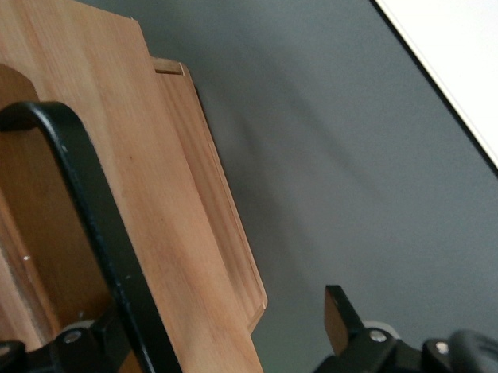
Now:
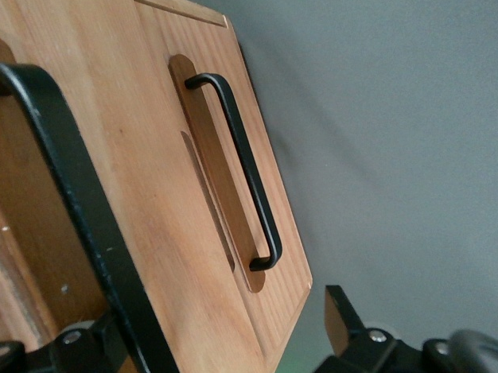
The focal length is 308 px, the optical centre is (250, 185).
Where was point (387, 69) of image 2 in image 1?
[320, 114]
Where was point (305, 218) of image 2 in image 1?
[258, 243]
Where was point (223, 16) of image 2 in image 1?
[180, 63]
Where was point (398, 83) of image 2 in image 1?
[330, 126]
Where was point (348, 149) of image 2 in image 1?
[291, 181]
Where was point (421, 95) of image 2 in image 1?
[348, 137]
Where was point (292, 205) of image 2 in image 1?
[246, 231]
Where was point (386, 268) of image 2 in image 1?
hidden
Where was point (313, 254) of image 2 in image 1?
[267, 277]
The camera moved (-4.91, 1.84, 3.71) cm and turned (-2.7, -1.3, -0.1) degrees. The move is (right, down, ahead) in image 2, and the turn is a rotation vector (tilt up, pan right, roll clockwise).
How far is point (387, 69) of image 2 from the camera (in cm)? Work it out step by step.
Same point in image 1: (320, 114)
Lens distortion: small
Without the rotation = (320, 114) rotated by (2.7, 1.3, 0.1) degrees = (328, 98)
Disparity in x = 328 − 387 = -59 px
Pixels from centre = 328 − 250 = 78 px
Depth = (focal length × move right − pixels from centre × move ahead) ÷ disparity = (308 × (-4.91) − 78 × 3.71) ÷ (-59) = (-1512.28 − 289.38) ÷ (-59) = -1801.66 ÷ (-59) = 30.5 cm
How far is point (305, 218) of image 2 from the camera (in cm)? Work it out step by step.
Same point in image 1: (258, 243)
Lens distortion: small
Without the rotation = (258, 243) rotated by (2.7, 1.3, 0.1) degrees = (265, 228)
Disparity in x = 265 − 305 = -40 px
Pixels from centre = 265 − 250 = 15 px
Depth = (focal length × move right − pixels from centre × move ahead) ÷ disparity = (308 × (-4.91) − 15 × 3.71) ÷ (-40) = (-1512.28 − 55.65) ÷ (-40) = -1567.93 ÷ (-40) = 39.2 cm
